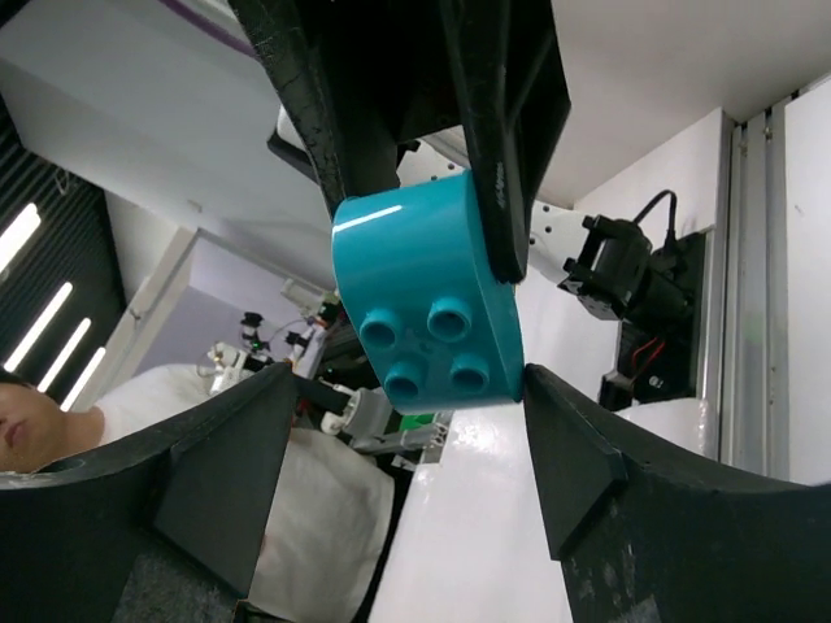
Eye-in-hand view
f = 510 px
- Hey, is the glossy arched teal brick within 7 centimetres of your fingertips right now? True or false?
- true
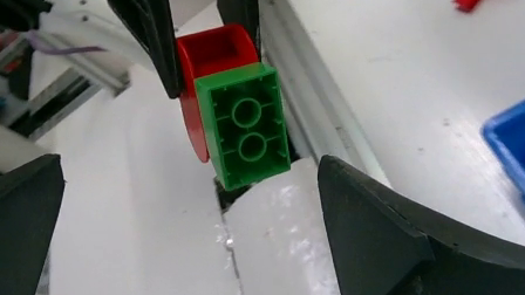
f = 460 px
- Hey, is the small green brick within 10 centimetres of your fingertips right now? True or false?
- true
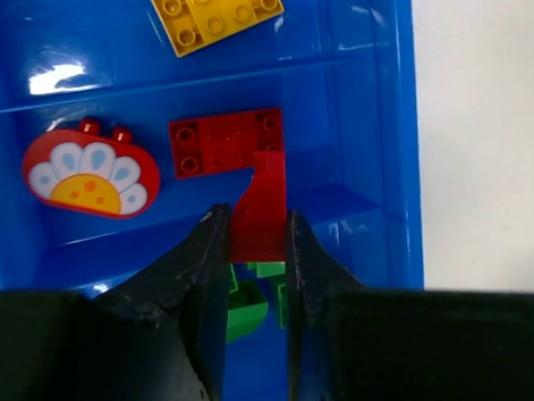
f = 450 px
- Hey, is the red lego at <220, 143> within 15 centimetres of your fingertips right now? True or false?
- true
